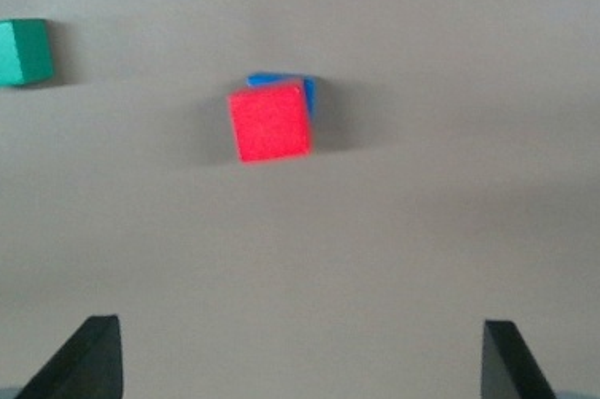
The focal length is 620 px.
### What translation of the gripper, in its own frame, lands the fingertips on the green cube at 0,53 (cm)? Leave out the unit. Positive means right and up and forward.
(-25.2, 6.9, 31.5)

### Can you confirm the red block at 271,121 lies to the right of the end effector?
nope

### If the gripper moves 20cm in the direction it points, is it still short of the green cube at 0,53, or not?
yep

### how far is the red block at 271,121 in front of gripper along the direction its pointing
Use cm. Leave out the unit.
26.6

